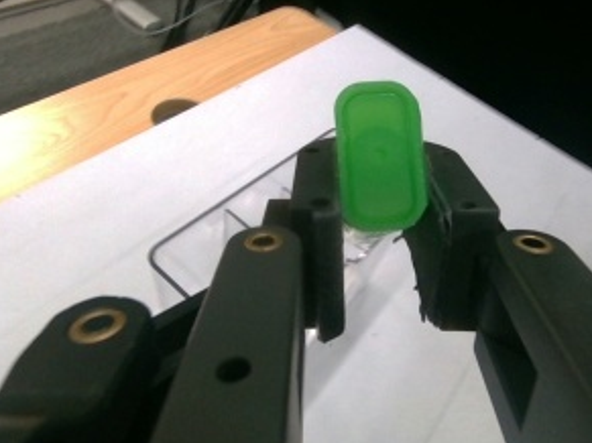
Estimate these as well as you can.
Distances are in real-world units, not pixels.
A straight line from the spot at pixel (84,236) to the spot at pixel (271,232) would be 10.0 inches long.
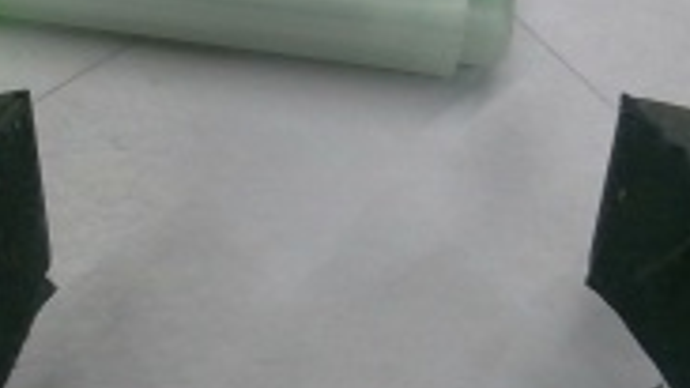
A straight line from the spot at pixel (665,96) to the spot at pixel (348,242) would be 2.2 inches long.
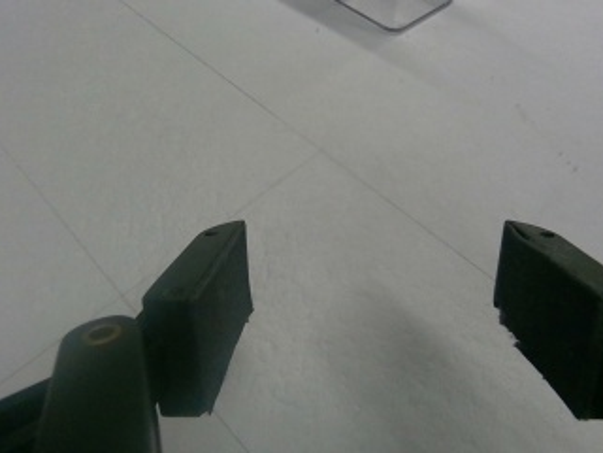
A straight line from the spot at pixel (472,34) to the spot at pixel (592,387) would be 8.2 inches long.
